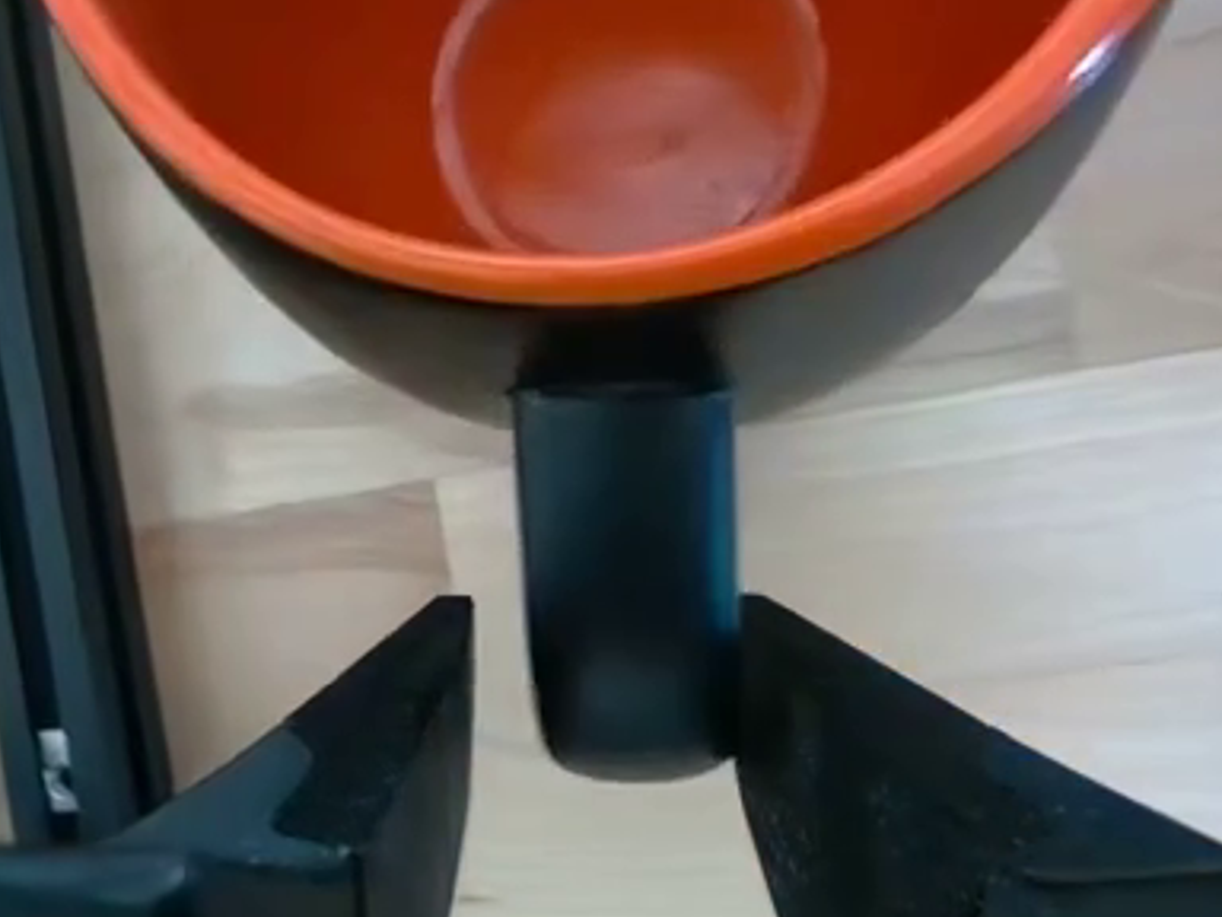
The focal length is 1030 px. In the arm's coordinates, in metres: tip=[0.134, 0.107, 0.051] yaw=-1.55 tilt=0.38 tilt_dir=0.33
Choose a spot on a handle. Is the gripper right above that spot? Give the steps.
Handle: at (628, 463)
Where the gripper would land: (594, 632)
Gap right in the picture ≈ 0.003 m
Gap up in the picture ≈ 0.017 m
Picture right, in the arm's axes = (cos(yaw), sin(yaw)) = (cos(-1.55), sin(-1.55)) = (0.021, -1.000)
Picture up, in the arm's axes = (-sin(yaw), cos(yaw)) = (1.000, 0.021)
Move = gap right × picture right + gap up × picture up = 0.003 × (0.021, -1.000) + 0.017 × (1.000, 0.021) = (0.017, -0.003) m
Goal = tip + move = (0.134, 0.107) + (0.017, -0.003) = (0.151, 0.104) m
Length of the move = √(0.017² + (-0.003)²) = 0.017 m
Lined up (within 0.02 m)? 0.017 < 0.02, so yes
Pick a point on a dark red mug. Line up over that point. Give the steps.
Dark red mug: at (612, 135)
Where the gripper would land: (594, 632)
Gap right in the picture ≈ 0.001 m
Gap up in the picture ≈ 0.065 m
Picture right, in the arm's axes = (cos(yaw), sin(yaw)) = (cos(-1.55), sin(-1.55)) = (0.021, -1.000)
Picture up, in the arm's axes = (-sin(yaw), cos(yaw)) = (1.000, 0.021)
Move = gap right × picture right + gap up × picture up = 0.001 × (0.021, -1.000) + 0.065 × (1.000, 0.021) = (0.065, 0.000) m
Goal = tip + move = (0.134, 0.107) + (0.065, 0.000) = (0.199, 0.107) m
Length of the move = √(0.065² + 0.000²) = 0.065 m
Lined up before moving (within 0.02 m)? 0.065 ≥ 0.02, so no
